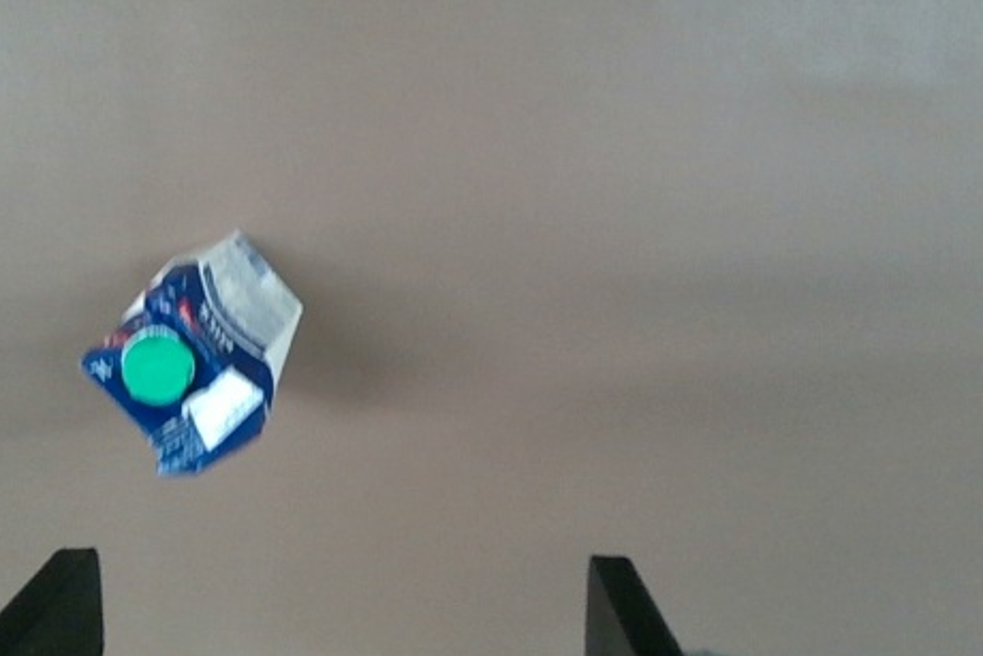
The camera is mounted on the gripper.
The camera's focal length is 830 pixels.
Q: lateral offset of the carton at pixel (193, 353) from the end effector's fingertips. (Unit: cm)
8.7 centimetres to the left
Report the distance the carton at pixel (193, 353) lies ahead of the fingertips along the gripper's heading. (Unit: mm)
226 millimetres
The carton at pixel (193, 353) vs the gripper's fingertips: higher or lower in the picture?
higher
